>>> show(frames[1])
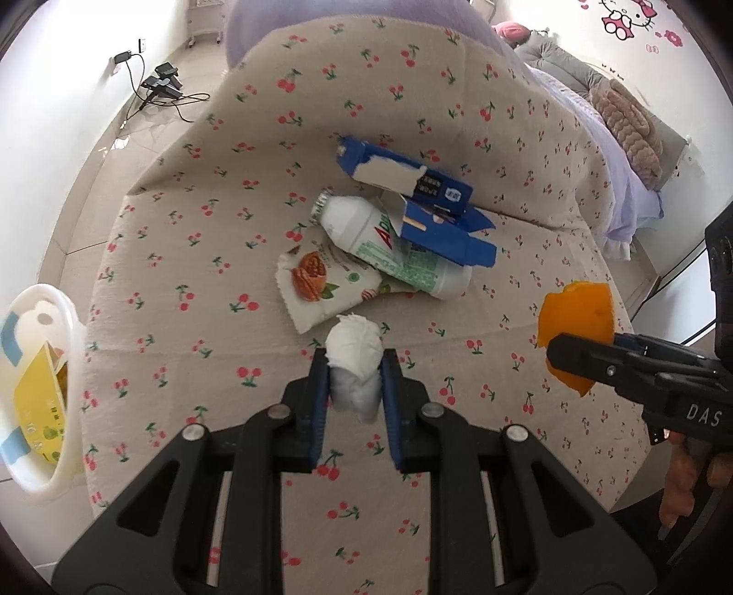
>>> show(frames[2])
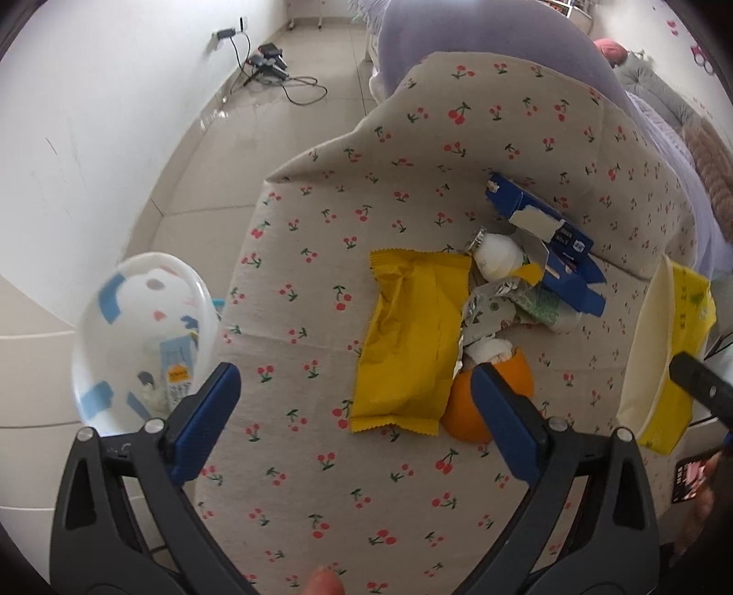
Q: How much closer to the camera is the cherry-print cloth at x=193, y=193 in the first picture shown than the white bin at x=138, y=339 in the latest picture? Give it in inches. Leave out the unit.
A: 2.5
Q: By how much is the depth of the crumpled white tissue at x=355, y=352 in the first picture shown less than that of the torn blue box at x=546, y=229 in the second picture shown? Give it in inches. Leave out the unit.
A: 2.3
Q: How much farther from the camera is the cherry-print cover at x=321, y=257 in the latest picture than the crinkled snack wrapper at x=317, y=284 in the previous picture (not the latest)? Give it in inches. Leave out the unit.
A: 1.4
